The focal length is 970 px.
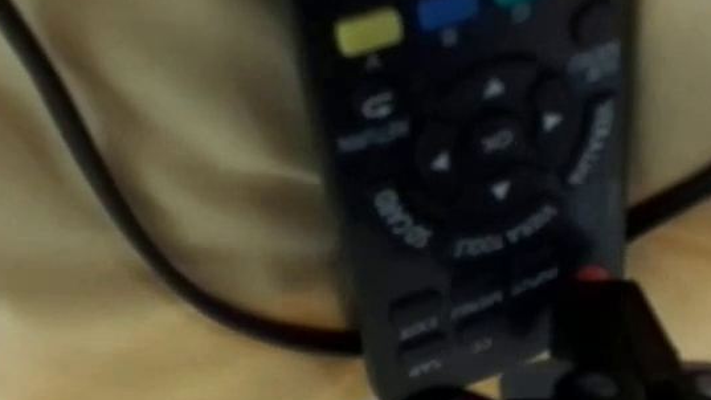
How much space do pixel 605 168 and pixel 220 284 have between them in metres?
0.06

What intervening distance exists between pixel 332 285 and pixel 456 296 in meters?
0.02

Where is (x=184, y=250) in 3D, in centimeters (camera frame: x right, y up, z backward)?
(-2.5, -0.8, -14.5)

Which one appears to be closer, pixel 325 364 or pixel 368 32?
pixel 368 32

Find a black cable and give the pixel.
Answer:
(78, 145)

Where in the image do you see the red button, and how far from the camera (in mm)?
(592, 276), 150 mm

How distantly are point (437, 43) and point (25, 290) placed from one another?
71 mm

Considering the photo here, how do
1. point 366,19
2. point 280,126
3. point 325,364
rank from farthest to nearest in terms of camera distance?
1. point 325,364
2. point 280,126
3. point 366,19

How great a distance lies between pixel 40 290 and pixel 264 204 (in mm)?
35

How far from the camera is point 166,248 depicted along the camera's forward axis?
5.68 inches

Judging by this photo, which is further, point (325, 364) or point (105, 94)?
point (325, 364)

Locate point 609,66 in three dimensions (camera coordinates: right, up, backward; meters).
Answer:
(0.034, 0.018, -0.130)

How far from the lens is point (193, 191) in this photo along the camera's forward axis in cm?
14.0

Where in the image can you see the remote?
[489, 25]

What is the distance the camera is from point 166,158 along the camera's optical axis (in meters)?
0.14

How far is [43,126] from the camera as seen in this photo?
5.23 inches

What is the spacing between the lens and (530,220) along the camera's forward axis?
0.14m

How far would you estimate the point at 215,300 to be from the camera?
149 mm

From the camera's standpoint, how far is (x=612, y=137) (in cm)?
13.7

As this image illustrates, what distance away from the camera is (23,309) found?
0.15m
